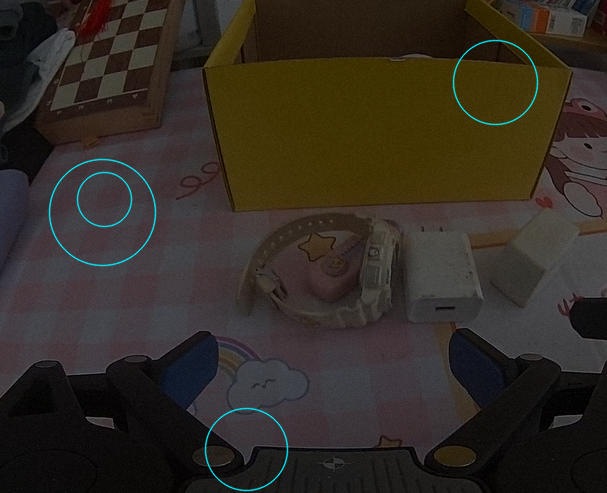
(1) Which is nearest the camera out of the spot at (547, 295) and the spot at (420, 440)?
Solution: The spot at (420, 440).
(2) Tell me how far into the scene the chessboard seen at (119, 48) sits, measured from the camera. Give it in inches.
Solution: 15.3 inches.
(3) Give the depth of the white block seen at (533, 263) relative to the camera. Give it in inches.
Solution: 8.2 inches.
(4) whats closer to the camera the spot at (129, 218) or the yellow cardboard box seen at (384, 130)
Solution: The yellow cardboard box seen at (384, 130).
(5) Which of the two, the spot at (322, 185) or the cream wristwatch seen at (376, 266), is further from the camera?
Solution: The spot at (322, 185).
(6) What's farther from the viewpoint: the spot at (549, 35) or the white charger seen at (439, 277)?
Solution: The spot at (549, 35).
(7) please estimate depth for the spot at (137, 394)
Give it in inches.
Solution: 3.1 inches.
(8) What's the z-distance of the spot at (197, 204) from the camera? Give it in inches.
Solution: 12.5 inches.
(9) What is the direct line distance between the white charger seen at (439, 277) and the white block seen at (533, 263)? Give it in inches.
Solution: 2.2 inches.
